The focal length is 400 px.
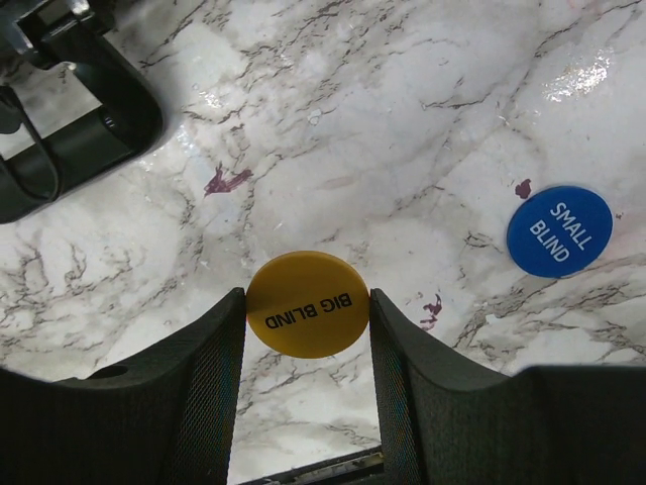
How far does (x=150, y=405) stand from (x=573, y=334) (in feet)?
0.775

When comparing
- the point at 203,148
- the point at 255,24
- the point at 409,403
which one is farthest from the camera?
the point at 203,148

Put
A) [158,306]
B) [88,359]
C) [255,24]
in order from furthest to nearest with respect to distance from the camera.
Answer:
[88,359] → [158,306] → [255,24]

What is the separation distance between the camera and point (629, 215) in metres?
0.192

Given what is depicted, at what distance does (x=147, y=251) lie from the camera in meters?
0.223

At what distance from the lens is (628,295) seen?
21.1cm

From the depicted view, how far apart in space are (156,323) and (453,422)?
9.10 inches

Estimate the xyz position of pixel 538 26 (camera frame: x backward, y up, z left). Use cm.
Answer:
(-16.2, 9.1, -8.8)

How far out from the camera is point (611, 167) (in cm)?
18.3

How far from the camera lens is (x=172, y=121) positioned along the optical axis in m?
0.191

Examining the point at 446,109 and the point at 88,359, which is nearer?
the point at 446,109

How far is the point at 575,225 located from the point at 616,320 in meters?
0.069

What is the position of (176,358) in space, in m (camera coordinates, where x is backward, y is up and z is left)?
(-0.084, -0.024, 0.032)

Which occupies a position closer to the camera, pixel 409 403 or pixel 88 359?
pixel 409 403

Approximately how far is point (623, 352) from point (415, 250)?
140 millimetres

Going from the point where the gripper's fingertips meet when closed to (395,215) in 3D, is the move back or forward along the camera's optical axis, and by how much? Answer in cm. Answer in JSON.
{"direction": "forward", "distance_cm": 5.3}

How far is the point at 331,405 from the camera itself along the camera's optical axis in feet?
0.866

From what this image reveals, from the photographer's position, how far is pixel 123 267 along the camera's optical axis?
0.229 metres

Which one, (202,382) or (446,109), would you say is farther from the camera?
(446,109)

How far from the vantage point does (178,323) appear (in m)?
0.244

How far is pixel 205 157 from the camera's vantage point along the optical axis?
19.7 cm

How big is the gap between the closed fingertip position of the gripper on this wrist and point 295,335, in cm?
1.7

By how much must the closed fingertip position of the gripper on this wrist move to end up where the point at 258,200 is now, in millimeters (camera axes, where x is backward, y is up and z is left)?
(-56, 43, 28)

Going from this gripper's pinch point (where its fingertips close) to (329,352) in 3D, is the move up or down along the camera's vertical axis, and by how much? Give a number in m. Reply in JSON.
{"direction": "down", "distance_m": 0.023}

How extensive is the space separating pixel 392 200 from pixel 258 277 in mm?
87

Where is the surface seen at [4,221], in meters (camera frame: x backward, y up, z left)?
(-0.206, 0.013, 0.170)

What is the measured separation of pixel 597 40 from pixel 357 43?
9.9cm
